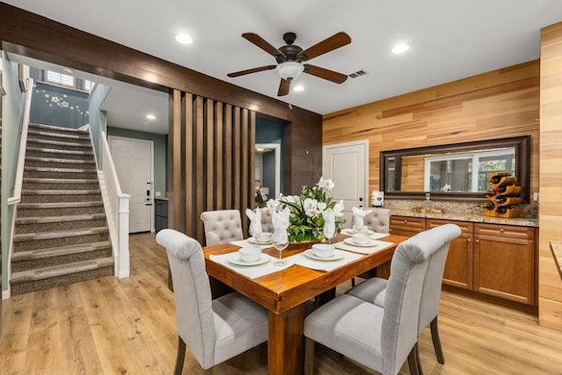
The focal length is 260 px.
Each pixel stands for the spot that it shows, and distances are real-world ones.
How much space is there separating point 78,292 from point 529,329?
4541 mm

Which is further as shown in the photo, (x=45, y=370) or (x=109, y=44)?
(x=109, y=44)

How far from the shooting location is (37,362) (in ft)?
5.69

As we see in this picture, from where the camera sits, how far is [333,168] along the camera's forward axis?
4776 mm

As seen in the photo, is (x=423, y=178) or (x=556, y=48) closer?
(x=556, y=48)

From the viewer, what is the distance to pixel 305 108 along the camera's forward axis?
14.9ft

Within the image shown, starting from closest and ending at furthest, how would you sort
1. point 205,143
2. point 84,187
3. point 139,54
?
point 139,54
point 205,143
point 84,187

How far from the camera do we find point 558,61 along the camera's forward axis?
7.71 ft

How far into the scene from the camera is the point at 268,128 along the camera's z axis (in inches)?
201

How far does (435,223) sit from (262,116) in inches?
111

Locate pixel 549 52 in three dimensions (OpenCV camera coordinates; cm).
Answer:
(238, -120, 239)

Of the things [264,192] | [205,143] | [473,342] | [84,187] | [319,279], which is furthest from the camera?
[264,192]

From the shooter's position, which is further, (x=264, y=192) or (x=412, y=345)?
(x=264, y=192)

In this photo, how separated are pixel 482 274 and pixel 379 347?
2303mm

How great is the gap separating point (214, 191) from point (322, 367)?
93.0 inches

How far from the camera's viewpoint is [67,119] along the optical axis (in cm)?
625

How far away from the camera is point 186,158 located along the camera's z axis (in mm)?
3038

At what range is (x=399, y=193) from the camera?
13.3 feet

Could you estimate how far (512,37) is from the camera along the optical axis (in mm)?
2520

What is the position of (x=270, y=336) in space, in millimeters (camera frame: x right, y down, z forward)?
(-56, 784, 1342)

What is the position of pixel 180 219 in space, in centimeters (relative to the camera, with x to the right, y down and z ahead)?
(-121, 39, 302)

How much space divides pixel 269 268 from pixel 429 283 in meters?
0.97

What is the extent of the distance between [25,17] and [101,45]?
534 mm
